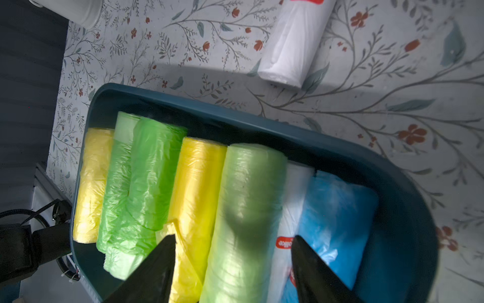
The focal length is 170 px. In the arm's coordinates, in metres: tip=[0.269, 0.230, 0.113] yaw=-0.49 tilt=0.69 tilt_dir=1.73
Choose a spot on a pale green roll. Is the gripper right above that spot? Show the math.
Pale green roll: pixel (249, 196)
Spot straight below the gripper: (247, 234)
Gap right in the image: about 0.001 m
Gap up in the image: about 0.023 m
Image right, in the arm's axes = (cos(yaw), sin(yaw)) = (cos(-0.49), sin(-0.49)) = (0.882, -0.471)
Image up, in the arm's axes = (-sin(yaw), cos(yaw)) = (0.471, 0.882)
Move = gap right * image right + gap up * image up = 0.001 * (0.882, -0.471) + 0.023 * (0.471, 0.882) = (0.012, 0.020) m
Target = tip + move = (0.269, 0.230) + (0.012, 0.020) = (0.281, 0.250) m
Distance to move = sqrt(0.012^2 + 0.020^2) = 0.023 m
Lined up (within 0.02 m)? 0.023 >= 0.02, so no
